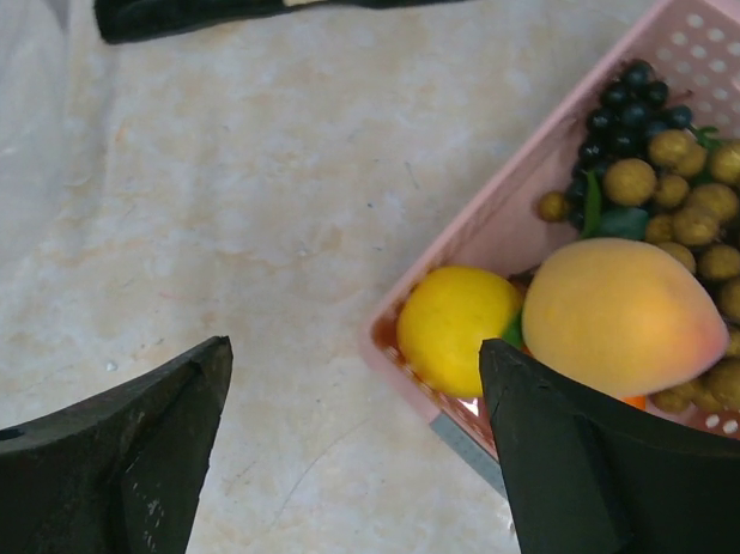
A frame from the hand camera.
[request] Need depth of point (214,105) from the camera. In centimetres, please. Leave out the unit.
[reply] 37.9
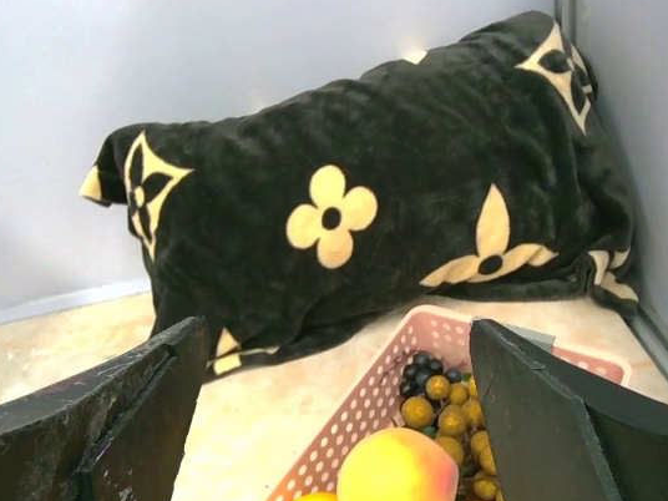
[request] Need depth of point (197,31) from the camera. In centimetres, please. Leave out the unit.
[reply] 67.0
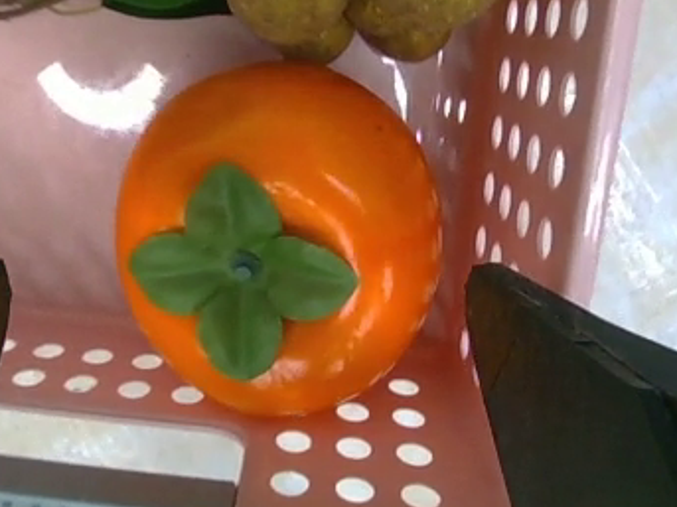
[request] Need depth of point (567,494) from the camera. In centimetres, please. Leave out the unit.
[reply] 11.5
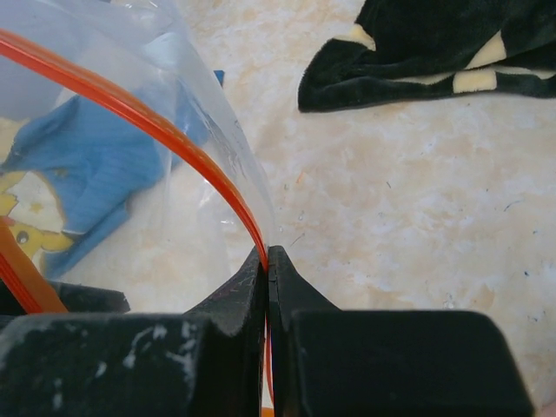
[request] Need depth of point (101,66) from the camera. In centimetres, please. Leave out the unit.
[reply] 46.0
